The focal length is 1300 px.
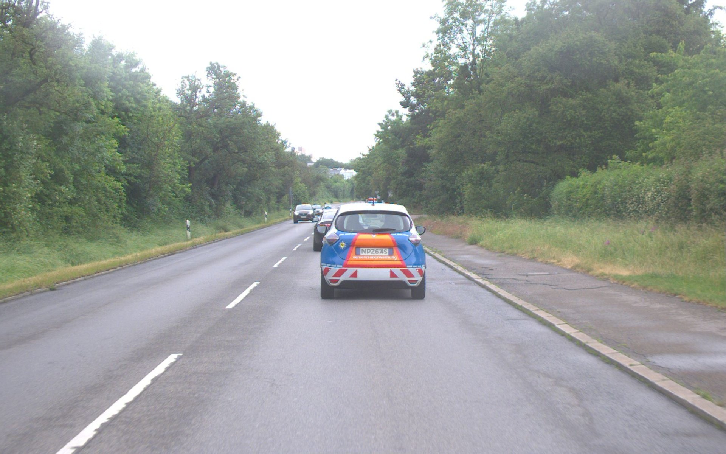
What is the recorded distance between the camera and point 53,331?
16.4 metres

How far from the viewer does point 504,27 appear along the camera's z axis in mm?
77604

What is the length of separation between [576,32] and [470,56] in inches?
861

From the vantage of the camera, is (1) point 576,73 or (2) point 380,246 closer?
(2) point 380,246

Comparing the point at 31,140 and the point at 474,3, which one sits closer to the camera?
the point at 31,140

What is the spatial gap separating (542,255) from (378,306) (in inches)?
553

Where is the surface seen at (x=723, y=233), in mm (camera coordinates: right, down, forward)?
(6985, 213, 24921)

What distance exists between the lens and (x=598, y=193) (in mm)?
42894

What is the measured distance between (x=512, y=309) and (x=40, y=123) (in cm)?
2318

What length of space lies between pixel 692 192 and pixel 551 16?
3083 cm

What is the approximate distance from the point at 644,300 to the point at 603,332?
149 inches

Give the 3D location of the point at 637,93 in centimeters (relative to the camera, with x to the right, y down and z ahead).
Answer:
(1066, -492, 4984)

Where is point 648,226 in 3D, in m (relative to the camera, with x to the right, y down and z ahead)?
(7.54, 0.10, 33.91)

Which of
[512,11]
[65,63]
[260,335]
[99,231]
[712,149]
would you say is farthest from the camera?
[512,11]

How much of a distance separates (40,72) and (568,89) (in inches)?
882

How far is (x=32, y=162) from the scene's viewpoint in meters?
36.9

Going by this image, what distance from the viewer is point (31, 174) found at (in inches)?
1428

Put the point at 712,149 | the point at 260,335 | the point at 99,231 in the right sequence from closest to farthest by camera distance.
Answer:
1. the point at 260,335
2. the point at 712,149
3. the point at 99,231

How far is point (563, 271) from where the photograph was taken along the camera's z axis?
1036 inches

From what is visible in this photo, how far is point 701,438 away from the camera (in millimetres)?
8546

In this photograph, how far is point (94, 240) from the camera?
4520 centimetres

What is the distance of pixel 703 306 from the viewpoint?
1713 centimetres

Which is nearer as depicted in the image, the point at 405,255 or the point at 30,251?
the point at 405,255
